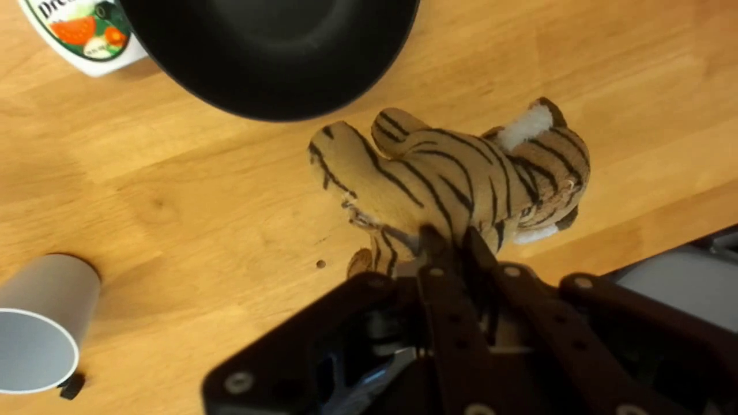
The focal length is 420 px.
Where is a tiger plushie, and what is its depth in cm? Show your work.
Position in the image: (498, 182)
Endpoints: (341, 202), (587, 149)
Apparent size = √((587 - 341)² + (202 - 149)²) = 252 px
True size ≈ 11.3 cm
Distance = focal length · true size / apparent size = 420 · 11.3 / 252 = 18.8 cm
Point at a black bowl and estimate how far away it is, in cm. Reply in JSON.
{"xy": [278, 59], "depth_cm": 30.7}
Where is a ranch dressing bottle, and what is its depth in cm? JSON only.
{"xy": [83, 26], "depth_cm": 24.5}
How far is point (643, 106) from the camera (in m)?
0.401
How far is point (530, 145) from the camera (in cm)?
18.9
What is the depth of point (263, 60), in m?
0.305
